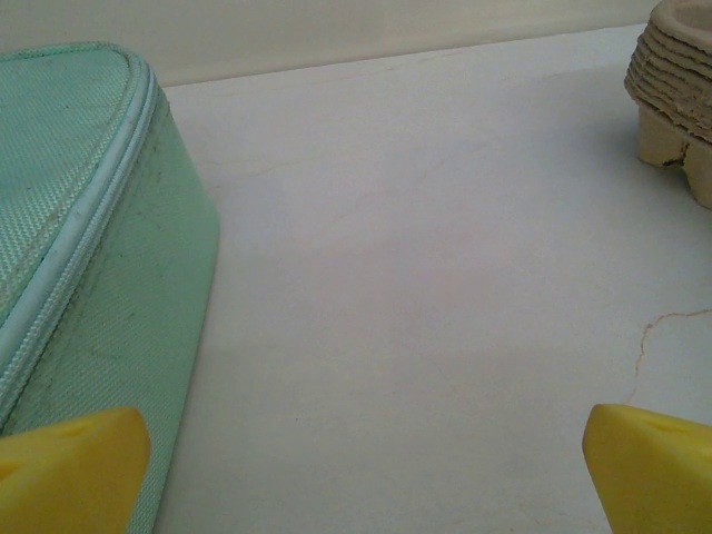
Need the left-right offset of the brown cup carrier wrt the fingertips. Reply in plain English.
Around 0.14 m to the right.

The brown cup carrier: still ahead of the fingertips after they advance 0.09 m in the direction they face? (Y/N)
Y.

